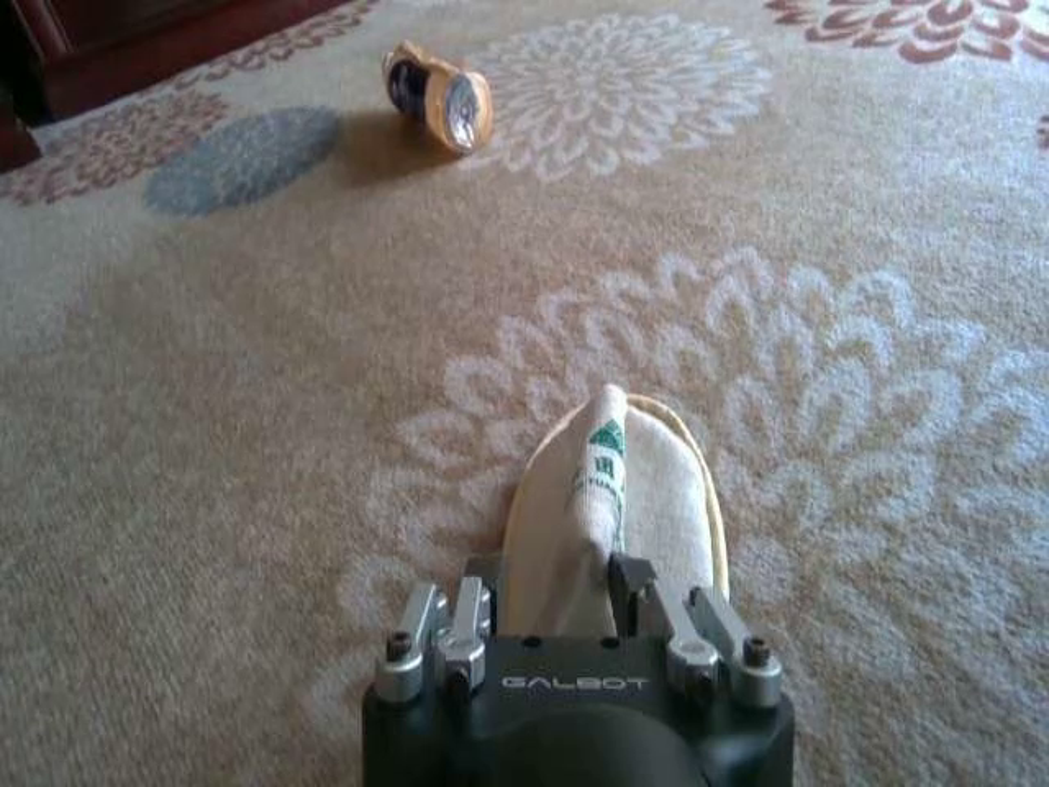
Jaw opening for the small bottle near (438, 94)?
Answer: 6.6cm
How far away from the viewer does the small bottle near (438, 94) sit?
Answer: 55.1cm
